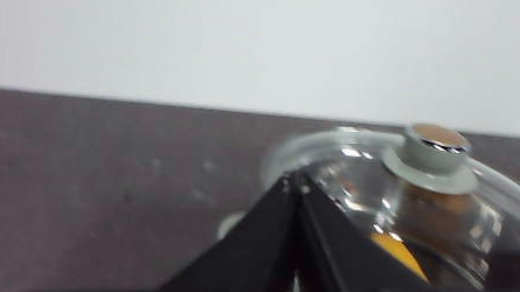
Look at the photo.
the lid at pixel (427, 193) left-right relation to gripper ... right
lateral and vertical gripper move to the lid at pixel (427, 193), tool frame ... right 0.090 meters; down 0.125 meters
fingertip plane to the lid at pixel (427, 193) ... 0.196 meters
